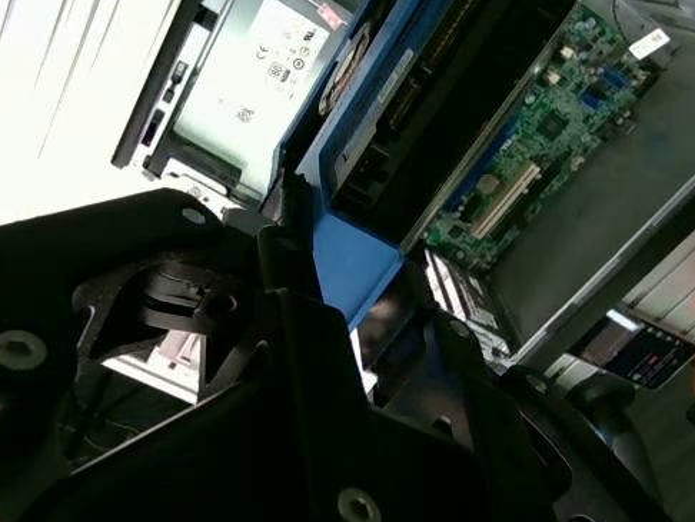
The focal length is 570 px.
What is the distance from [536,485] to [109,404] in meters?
1.81

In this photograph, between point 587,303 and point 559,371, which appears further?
point 559,371

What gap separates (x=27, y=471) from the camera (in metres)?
0.06

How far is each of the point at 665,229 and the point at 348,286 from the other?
33.7 centimetres

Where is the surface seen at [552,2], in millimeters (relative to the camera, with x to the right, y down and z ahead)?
(45, -57, 128)

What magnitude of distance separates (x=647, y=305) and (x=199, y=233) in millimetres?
647

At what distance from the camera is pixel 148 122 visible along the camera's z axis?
0.35 metres

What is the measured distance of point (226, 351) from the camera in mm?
108

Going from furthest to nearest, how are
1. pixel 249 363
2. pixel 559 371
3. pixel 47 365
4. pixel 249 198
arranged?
pixel 559 371 → pixel 249 198 → pixel 249 363 → pixel 47 365

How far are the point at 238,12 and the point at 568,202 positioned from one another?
341mm

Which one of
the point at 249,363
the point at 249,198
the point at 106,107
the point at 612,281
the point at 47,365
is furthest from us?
the point at 106,107

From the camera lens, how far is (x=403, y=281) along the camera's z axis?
0.14 metres

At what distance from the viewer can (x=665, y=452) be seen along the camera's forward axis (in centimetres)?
197.9

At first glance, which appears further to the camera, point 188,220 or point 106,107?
point 106,107

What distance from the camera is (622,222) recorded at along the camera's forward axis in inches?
16.91

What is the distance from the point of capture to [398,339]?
0.432 feet

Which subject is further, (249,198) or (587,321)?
(587,321)

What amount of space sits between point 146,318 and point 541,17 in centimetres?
10.6

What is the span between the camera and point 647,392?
0.70 m

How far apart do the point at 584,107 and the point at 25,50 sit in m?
0.49

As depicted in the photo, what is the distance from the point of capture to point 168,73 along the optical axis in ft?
1.09

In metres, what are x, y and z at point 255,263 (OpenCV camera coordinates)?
(-0.018, 0.001, 0.111)

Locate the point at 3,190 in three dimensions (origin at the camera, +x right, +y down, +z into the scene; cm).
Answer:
(-34.6, -7.1, 54.4)
